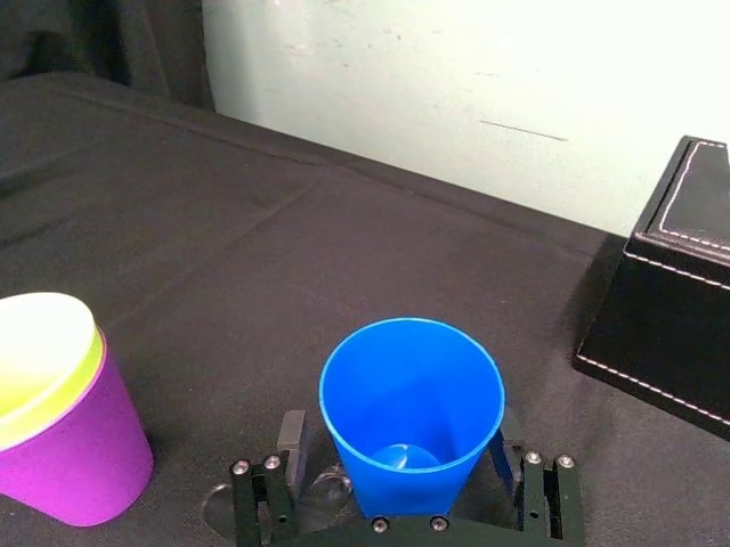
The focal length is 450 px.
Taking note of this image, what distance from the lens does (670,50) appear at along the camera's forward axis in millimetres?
470

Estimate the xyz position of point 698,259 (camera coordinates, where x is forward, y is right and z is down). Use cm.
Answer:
(18.3, 13.5, -0.9)

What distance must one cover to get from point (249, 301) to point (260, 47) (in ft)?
2.237

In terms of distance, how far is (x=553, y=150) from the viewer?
60.1 centimetres

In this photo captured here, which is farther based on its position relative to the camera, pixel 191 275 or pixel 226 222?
pixel 226 222

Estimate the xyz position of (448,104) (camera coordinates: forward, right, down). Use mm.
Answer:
(655, 116, -259)

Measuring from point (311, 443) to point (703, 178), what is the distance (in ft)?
0.789

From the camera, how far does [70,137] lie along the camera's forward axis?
20.25 inches

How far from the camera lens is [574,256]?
0.333 metres

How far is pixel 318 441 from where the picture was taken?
0.746 ft

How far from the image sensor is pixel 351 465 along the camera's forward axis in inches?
5.96

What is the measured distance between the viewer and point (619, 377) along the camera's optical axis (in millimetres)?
241

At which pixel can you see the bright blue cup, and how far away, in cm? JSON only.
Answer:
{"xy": [410, 416], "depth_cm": 21.1}

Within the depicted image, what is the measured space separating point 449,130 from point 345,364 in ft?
1.910

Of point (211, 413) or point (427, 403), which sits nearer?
point (427, 403)

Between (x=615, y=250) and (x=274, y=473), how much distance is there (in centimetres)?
30.2

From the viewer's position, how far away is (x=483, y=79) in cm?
60.5

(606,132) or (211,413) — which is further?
(606,132)
